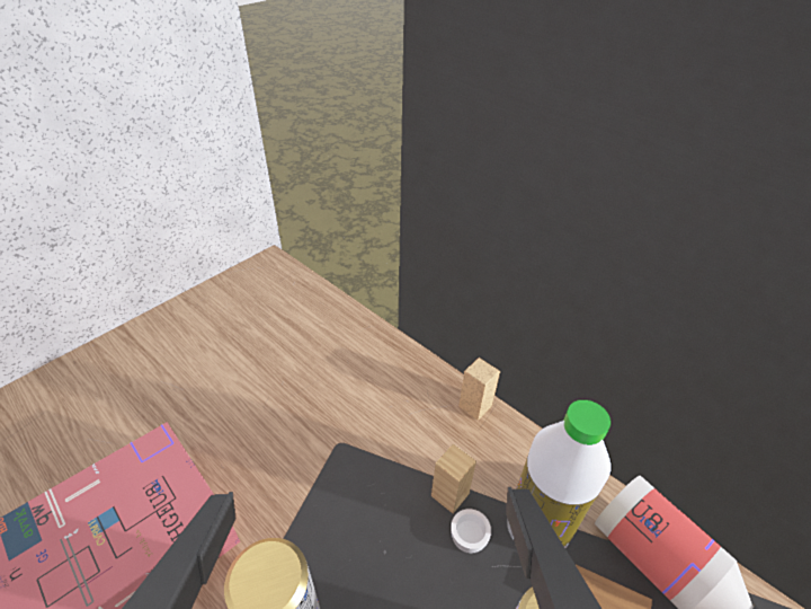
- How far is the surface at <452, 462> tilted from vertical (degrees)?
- ~90°
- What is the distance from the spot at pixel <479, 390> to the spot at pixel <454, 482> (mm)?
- ~114 mm
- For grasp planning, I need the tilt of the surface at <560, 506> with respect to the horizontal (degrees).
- ~90°
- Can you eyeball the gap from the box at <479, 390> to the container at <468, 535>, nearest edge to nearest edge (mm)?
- ~111 mm
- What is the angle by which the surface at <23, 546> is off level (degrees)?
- ~0°
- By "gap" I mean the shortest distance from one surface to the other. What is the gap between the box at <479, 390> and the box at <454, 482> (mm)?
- ~79 mm
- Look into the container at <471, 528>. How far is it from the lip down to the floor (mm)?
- ~12 mm
